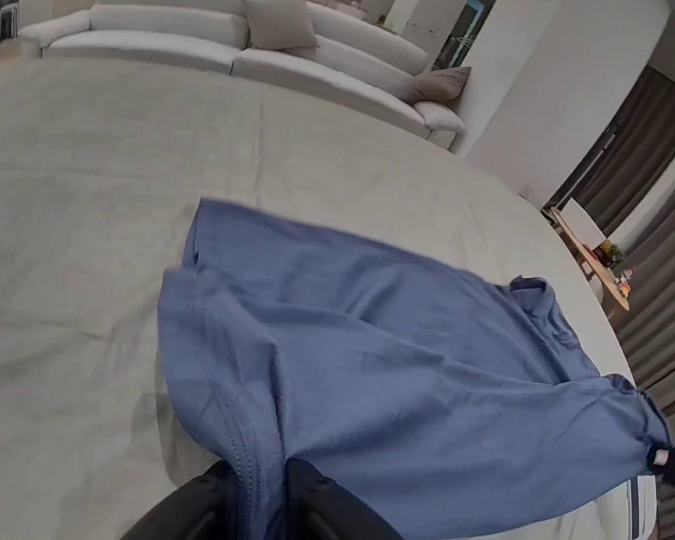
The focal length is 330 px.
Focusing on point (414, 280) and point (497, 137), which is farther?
point (497, 137)

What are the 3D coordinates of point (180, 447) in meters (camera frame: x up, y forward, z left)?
(-0.116, 0.174, 0.100)

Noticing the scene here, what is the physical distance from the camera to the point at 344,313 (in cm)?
25.7

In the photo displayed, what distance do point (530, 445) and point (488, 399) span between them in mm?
73

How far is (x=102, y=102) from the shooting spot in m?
0.438

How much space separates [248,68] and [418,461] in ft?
6.109

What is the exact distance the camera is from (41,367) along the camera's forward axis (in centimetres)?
15.7

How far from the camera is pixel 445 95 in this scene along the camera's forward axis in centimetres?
181.6

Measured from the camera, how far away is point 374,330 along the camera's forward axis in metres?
0.261

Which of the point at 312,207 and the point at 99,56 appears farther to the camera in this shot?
the point at 99,56

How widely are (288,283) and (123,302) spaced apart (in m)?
0.141

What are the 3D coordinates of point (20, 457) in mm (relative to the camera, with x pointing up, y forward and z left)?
(-114, 112, 197)

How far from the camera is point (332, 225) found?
1.352 ft

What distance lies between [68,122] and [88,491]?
0.522 meters

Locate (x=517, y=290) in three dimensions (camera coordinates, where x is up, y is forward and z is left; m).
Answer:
(-0.023, 0.498, -0.300)

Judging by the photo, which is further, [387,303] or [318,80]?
[318,80]

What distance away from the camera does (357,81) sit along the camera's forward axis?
72.92 inches

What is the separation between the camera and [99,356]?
18.6 cm

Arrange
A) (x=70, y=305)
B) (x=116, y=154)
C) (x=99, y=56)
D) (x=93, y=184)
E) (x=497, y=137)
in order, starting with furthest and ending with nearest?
(x=497, y=137) → (x=99, y=56) → (x=116, y=154) → (x=93, y=184) → (x=70, y=305)

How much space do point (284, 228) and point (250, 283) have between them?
9.2 cm

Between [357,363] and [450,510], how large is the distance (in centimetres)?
13.8

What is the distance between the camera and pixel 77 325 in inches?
7.53

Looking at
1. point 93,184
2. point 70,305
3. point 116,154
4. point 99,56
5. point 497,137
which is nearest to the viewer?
point 70,305
